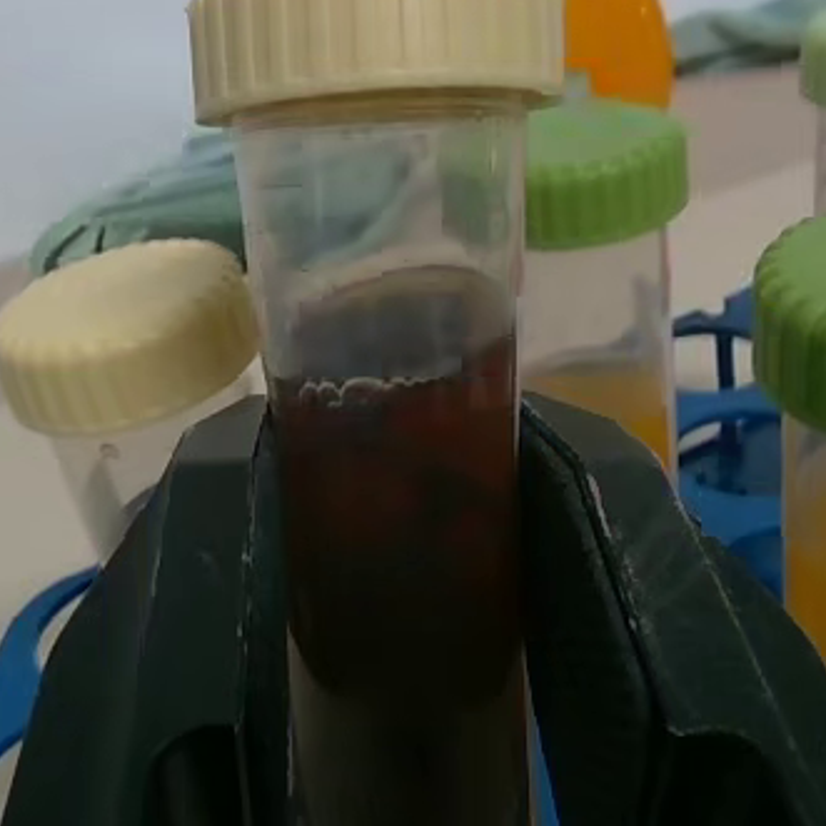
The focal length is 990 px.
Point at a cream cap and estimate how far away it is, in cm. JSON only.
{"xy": [375, 26], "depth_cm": 7.1}
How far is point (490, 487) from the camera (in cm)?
8.3
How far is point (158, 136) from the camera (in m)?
0.521
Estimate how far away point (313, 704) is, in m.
0.089
